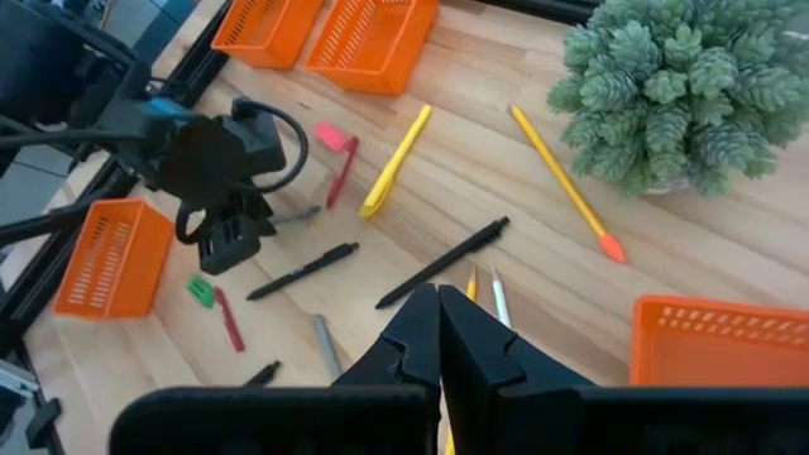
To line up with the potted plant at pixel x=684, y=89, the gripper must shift right.
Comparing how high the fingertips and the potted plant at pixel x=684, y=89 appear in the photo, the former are lower.
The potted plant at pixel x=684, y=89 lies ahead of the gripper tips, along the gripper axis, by 13.0 cm.
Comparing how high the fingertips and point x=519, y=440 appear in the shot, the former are higher.
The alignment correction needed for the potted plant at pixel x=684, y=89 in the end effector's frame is 13.7 cm right and 5.0 cm up.
